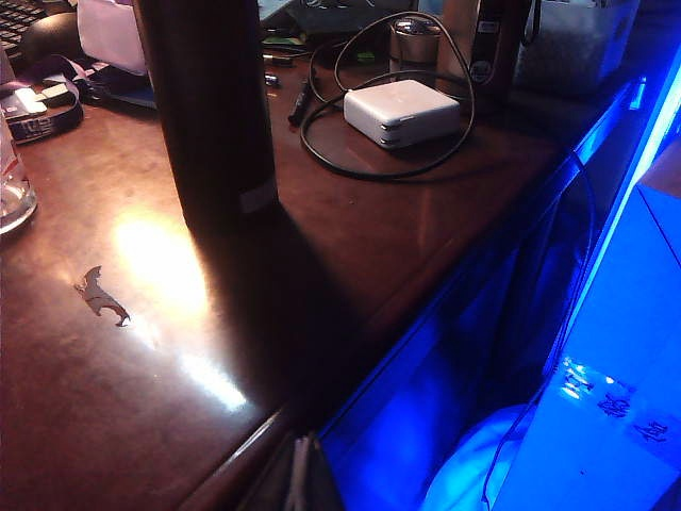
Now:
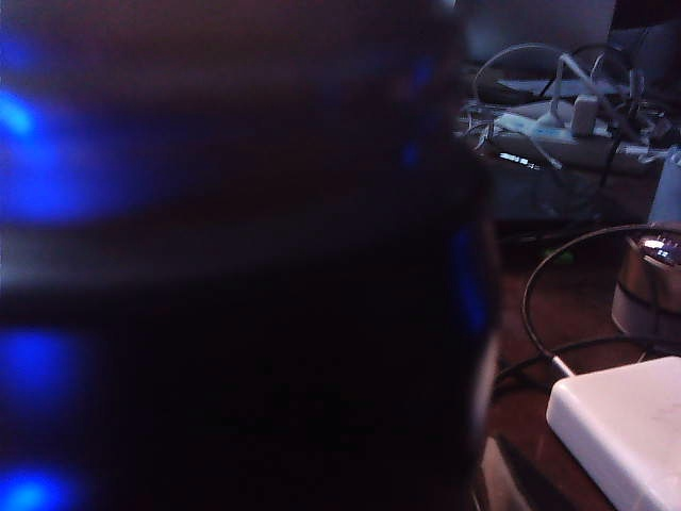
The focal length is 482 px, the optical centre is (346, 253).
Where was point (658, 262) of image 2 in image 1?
[404, 33]
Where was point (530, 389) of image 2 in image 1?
[339, 112]
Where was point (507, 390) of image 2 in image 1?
[326, 116]
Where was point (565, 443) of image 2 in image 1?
[352, 124]
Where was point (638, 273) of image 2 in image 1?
[394, 43]
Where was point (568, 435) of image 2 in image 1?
[353, 118]
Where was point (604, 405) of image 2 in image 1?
[367, 97]
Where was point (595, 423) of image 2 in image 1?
[361, 103]
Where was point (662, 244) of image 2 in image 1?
[409, 23]
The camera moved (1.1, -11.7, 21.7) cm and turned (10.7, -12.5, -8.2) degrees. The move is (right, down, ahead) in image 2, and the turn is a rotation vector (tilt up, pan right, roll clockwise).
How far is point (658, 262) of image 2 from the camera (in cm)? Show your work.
In image 1: (404, 33)
Lens distortion: small
With the camera's turn undone = (404, 33) rotated by (-10.7, 12.5, 8.2) degrees = (533, 143)
Shift in x = 533 - 658 = -125 px
Pixels from centre = 533 - 346 = 187 px
Depth = (focal length * move right - pixels from centre * move ahead) / shift = (482 * 1.1 - 187 * 21.7) / (-125) = (530.2 - 4057.9) / (-125) = -3527.7 / (-125) = 28.2 cm
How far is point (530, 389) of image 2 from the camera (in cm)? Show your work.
In image 1: (339, 112)
Lens distortion: small
With the camera's turn undone = (339, 112) rotated by (-10.7, 12.5, 8.2) degrees = (458, 211)
Shift in y = 211 - 389 = -178 px
Pixels from centre = 211 - 253 = -42 px
Depth = (focal length * move down - pixels from centre * move ahead) / shift = (482 * (-11.7) - (-42) * 21.7) / (-178) = (-5639.4 - (-911.4)) / (-178) = -4728 / (-178) = 26.6 cm
